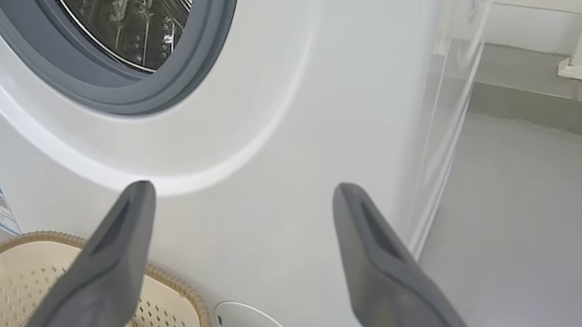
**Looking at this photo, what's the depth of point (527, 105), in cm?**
Its depth is about 101cm.

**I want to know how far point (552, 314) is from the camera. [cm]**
The depth is 62cm.

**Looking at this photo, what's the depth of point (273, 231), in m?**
Estimated at 0.38m.

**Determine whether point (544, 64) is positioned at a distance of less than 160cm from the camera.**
Yep

